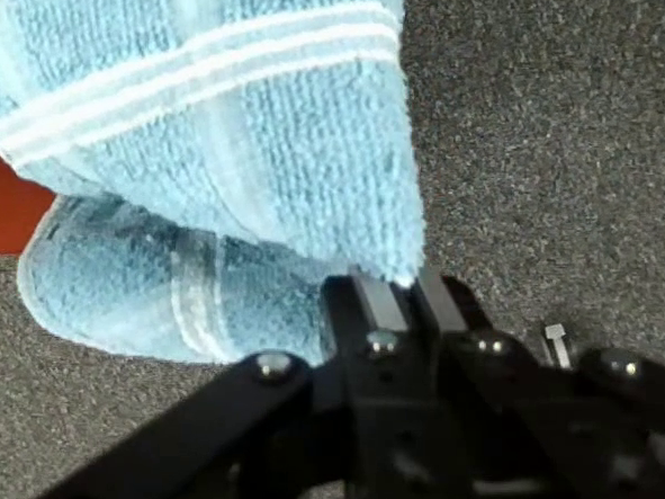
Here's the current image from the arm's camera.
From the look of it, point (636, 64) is 1.20 m from the camera.
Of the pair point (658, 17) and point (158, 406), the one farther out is point (158, 406).
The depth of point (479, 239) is 1.34 m.
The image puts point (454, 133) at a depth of 1.24 m.
